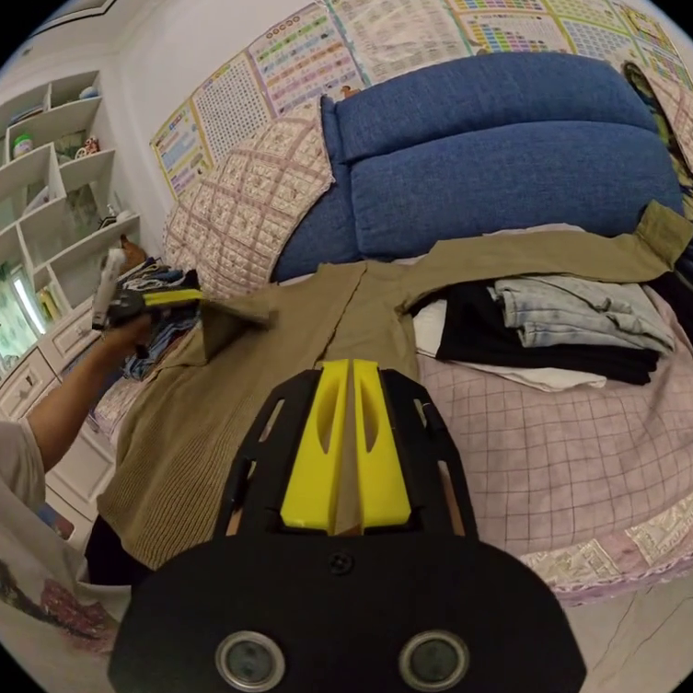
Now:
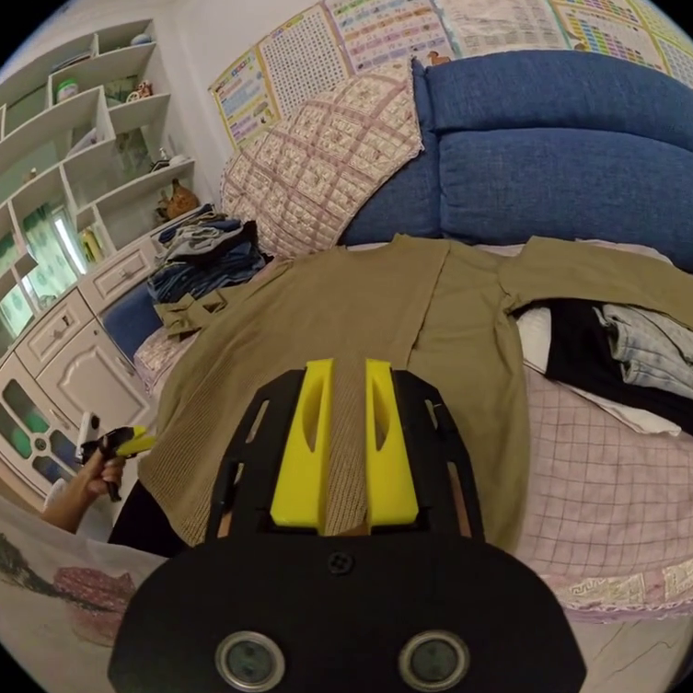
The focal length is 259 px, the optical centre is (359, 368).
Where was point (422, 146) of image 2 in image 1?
[333, 179]
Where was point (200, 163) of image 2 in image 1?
[145, 217]
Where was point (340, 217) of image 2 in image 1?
[268, 256]
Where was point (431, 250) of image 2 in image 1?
[349, 273]
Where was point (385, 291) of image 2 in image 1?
[304, 316]
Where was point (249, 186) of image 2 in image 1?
[188, 236]
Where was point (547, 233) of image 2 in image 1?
[453, 235]
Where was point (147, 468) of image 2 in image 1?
[104, 503]
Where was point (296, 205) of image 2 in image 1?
[229, 250]
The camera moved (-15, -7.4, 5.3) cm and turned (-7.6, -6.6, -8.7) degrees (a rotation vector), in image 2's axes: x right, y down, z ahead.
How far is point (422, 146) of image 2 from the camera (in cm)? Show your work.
In image 1: (333, 179)
Lens distortion: too large to triangulate
Depth ≈ 93.2 cm
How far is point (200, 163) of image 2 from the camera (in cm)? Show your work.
In image 1: (145, 217)
Lens distortion: too large to triangulate
Depth ≈ 194.2 cm
